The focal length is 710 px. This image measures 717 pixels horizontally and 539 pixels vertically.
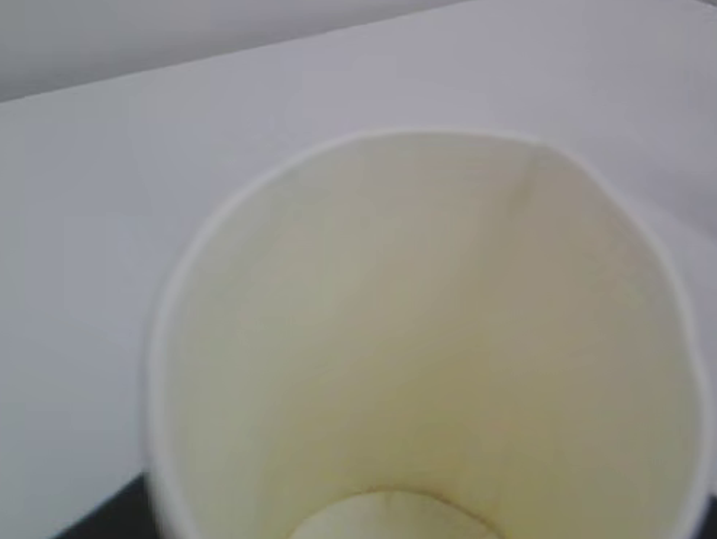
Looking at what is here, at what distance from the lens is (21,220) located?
0.308 metres

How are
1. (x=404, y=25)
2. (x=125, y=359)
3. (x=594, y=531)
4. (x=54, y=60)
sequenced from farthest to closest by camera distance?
(x=404, y=25) > (x=54, y=60) > (x=125, y=359) > (x=594, y=531)

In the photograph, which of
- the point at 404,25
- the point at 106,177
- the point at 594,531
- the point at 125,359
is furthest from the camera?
the point at 404,25

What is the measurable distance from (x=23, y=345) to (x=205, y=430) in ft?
0.611

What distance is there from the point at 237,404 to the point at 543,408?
0.049m

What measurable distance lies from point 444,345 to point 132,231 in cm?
21.5

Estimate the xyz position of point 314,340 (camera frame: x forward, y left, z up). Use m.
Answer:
(0.113, 0.007, -0.011)

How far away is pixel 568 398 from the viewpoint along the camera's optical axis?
0.108 metres

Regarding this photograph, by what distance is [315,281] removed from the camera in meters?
0.107

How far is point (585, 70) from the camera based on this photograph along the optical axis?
1.599ft

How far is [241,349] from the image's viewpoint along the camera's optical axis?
0.099 metres

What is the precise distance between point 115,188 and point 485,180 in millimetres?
263

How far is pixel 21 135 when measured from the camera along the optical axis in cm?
36.2

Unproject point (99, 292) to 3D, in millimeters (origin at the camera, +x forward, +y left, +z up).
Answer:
(276, 97, -9)

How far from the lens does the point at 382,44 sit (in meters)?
0.496

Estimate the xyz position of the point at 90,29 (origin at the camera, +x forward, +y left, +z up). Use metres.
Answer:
(0.429, 0.156, 0.140)

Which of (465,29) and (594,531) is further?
(465,29)

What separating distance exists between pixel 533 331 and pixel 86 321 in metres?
0.197

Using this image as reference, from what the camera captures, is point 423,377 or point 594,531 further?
point 423,377

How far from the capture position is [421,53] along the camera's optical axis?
489 mm

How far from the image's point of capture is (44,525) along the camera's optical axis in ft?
0.662

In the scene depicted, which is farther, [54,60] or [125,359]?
[54,60]

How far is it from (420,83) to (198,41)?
15.1 cm
